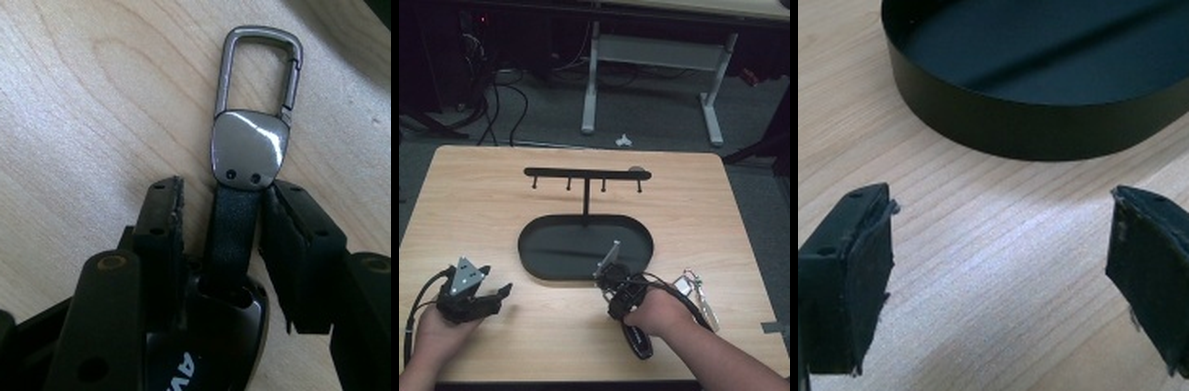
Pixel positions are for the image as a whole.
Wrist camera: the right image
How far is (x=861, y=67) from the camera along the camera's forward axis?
0.209m

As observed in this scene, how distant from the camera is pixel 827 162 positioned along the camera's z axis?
17.0cm

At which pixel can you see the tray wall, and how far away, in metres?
(1034, 126), 0.156 metres

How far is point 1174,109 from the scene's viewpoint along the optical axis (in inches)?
6.95

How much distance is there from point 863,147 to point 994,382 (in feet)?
0.358

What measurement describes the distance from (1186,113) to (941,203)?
11.7cm

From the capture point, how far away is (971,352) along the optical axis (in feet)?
0.415

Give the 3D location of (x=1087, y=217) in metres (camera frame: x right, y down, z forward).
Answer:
(0.035, 0.008, 0.157)

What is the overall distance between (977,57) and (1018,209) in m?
0.094

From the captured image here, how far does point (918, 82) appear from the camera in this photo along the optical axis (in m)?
0.165

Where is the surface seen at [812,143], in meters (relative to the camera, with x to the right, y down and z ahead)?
(-0.080, -0.023, 0.176)

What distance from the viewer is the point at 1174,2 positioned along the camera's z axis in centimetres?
24.4

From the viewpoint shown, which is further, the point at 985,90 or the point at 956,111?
the point at 985,90

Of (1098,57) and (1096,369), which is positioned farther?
(1098,57)

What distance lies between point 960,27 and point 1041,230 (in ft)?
0.436

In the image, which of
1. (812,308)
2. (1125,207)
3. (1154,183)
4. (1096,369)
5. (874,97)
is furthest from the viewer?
(874,97)

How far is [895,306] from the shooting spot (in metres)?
0.134

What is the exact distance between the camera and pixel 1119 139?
0.554ft
